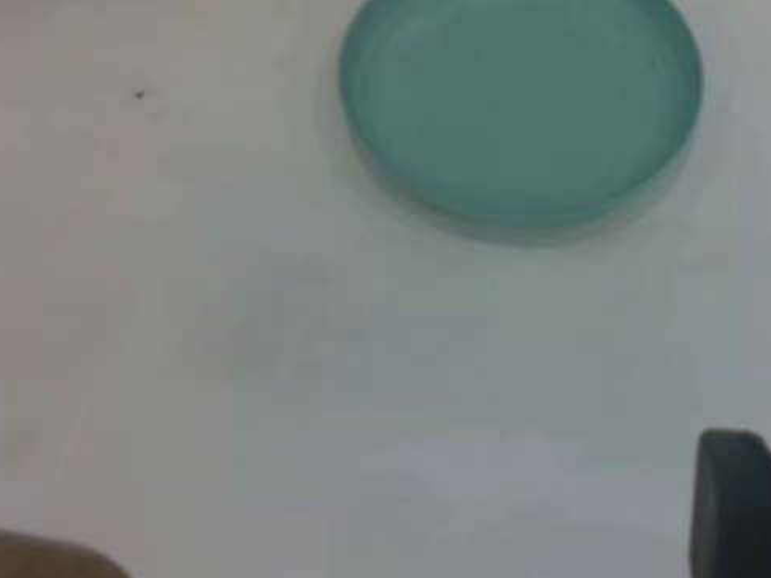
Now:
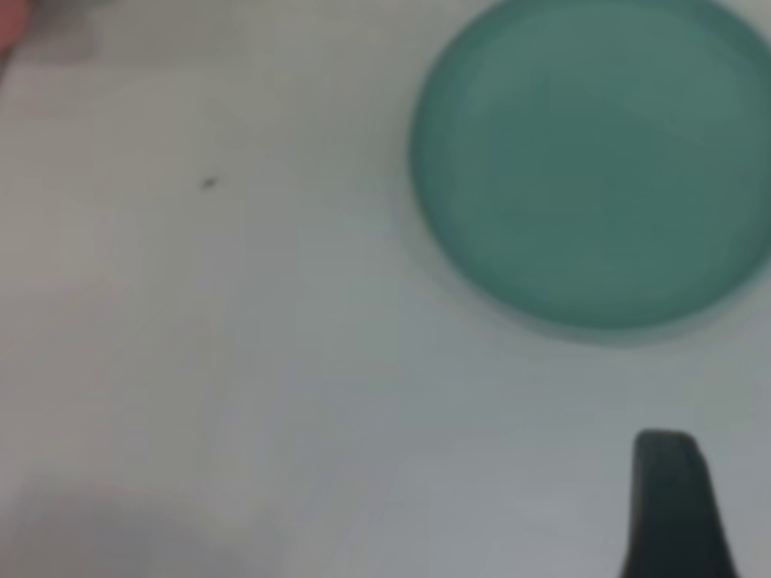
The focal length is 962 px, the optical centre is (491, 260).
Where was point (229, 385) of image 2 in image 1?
[144, 267]
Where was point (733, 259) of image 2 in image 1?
[631, 177]
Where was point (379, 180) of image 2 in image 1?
[308, 102]
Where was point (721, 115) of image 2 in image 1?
[622, 65]
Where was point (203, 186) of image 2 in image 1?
[133, 97]
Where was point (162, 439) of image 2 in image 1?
[71, 312]
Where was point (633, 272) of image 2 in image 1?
[541, 185]
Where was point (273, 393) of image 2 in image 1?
[189, 275]
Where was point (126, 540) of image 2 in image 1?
[23, 402]
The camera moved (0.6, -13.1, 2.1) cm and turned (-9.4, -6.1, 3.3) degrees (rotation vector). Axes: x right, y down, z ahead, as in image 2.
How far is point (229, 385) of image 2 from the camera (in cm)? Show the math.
Match in image 1: (144, 267)
Lens distortion: small
Without the rotation = (144, 267) rotated by (9.4, 6.1, -3.3) degrees = (249, 127)
Parallax in y = 127 - 385 = -258 px
Pixels from centre = 127 - 260 = -133 px
Depth = (focal length × move down - pixels from centre × move ahead) / parallax = (962 × (-13.1) - (-133) × 2.1) / (-258) = (-12602.2 - (-279.3)) / (-258) = -12322.9 / (-258) = 47.8 cm
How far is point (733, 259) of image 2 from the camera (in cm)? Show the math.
Match in image 1: (631, 177)
Lens distortion: small
Without the rotation = (631, 177) rotated by (9.4, 6.1, -3.3) degrees = (734, -1)
Parallax in y = -1 - 259 = -260 px
Pixels from centre = -1 - 260 = -261 px
Depth = (focal length × move down - pixels from centre × move ahead) / parallax = (962 × (-13.1) - (-261) × 2.1) / (-260) = (-12602.2 - (-548.1)) / (-260) = -12054.1 / (-260) = 46.4 cm
